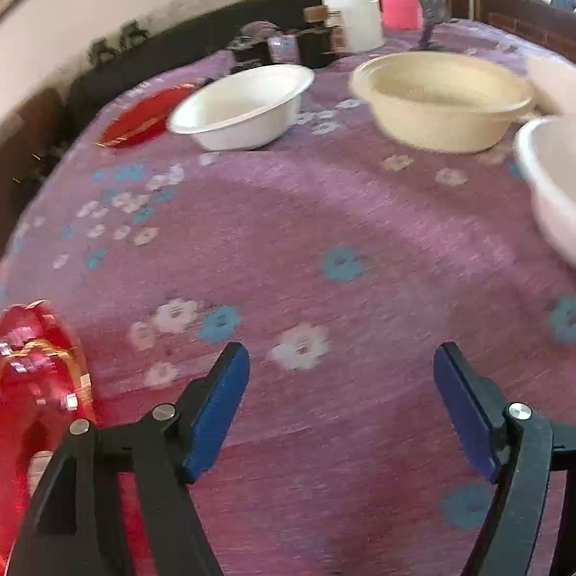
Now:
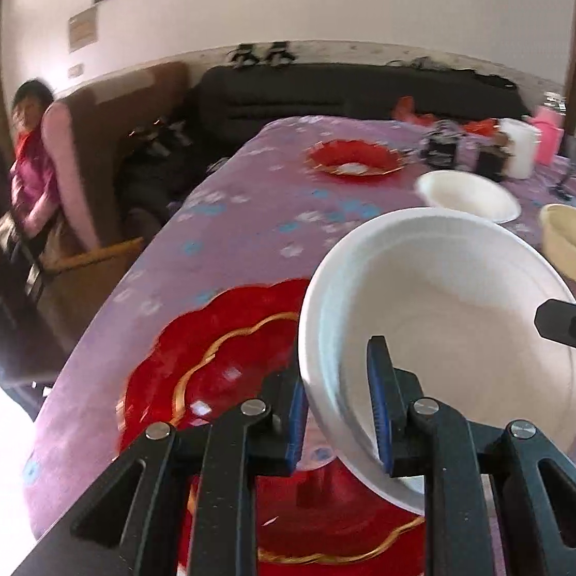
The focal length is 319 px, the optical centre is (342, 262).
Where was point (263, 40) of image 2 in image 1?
[111, 29]
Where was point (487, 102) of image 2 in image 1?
out of view
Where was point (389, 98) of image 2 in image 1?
hidden
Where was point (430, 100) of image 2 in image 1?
[294, 15]
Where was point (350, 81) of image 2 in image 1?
[205, 31]
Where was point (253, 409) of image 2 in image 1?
on the gripper
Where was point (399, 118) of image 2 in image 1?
hidden
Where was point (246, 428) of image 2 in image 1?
on the gripper
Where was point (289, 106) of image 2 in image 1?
hidden
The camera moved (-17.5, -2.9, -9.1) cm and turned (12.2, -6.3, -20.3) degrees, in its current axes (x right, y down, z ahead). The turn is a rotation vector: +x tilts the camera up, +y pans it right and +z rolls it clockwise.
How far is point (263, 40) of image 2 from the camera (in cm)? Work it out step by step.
In image 1: (111, 29)
Lens distortion: too large to triangulate
Estimated depth ~ 144.2 cm
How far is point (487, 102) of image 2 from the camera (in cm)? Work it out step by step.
In image 1: out of view, so can't triangulate
Estimated depth ~ 141.2 cm
